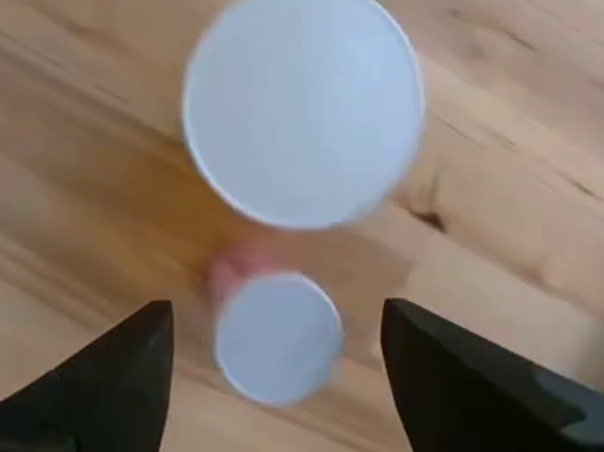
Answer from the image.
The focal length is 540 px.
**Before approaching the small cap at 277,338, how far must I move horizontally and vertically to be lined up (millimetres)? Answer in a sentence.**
Depth aside, aligning with the small cap at 277,338 needs a move of 2 mm to the left and 5 mm down.

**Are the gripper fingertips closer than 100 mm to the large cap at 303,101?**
Yes

